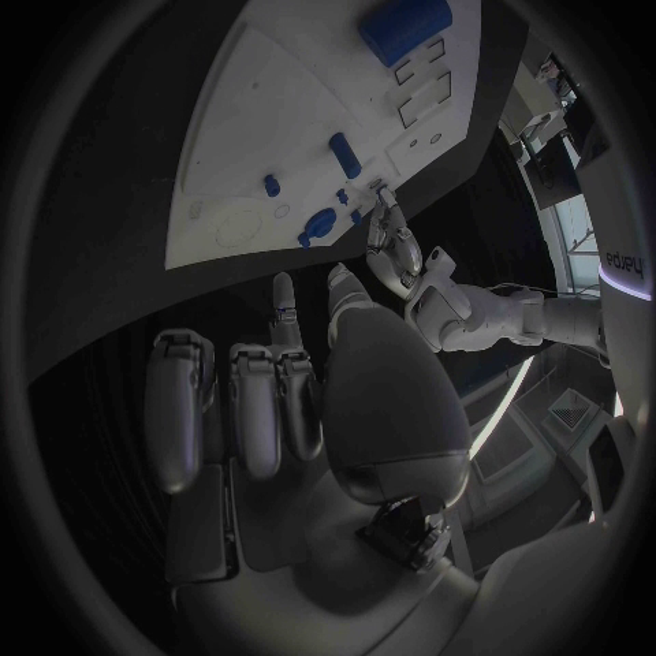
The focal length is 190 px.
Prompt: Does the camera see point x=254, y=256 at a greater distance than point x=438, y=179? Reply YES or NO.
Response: NO.

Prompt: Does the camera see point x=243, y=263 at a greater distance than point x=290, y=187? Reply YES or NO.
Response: YES.

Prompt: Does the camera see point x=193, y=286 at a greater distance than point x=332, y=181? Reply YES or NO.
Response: YES.

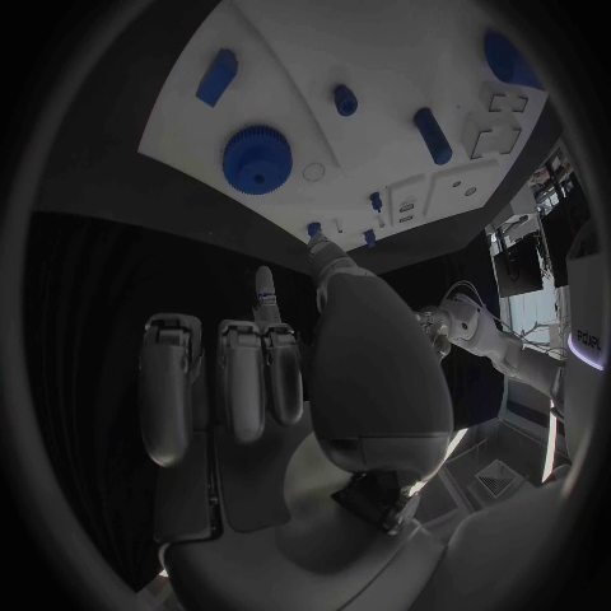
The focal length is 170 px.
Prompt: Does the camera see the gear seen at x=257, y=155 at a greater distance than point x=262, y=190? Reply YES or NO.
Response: NO.

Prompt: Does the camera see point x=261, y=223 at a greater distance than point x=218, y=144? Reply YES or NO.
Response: YES.

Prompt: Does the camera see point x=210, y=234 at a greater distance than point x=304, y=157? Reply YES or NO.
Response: YES.

